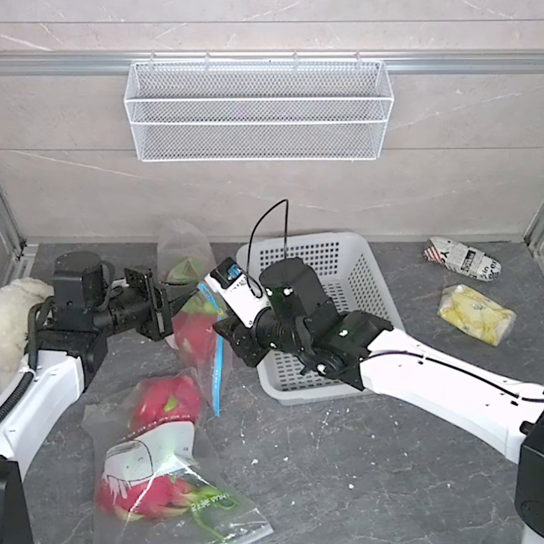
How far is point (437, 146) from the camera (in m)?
1.083
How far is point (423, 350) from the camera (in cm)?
57.6
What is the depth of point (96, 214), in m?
1.209
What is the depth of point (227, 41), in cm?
91.9
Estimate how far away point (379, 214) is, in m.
1.216
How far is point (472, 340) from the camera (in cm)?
105.7
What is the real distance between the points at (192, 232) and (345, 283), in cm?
33.6
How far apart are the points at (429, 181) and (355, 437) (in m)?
0.558
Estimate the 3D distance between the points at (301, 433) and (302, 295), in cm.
39.5
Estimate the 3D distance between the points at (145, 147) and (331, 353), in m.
0.562
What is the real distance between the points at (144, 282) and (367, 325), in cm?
30.5
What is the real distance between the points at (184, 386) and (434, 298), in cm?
55.3
